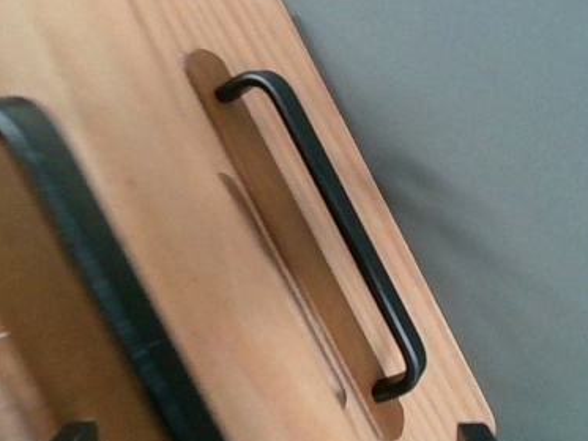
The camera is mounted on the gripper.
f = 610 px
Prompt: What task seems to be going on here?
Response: The gripper may be lining up to grab a handle and pull something open, though the photo alone doesn't make that certain.

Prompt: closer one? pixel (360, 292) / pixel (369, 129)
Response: pixel (360, 292)

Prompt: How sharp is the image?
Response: It is rather soft and grainy, with little fine detail.

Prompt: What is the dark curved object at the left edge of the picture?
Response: It looks like a black bar handle, seen up close and partly cut off by the edge of the picture.

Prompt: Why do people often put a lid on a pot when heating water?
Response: A lid keeps heat and steam in, so the water boils sooner.

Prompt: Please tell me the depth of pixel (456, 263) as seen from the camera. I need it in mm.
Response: about 400 mm

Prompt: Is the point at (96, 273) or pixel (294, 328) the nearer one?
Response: the point at (96, 273)

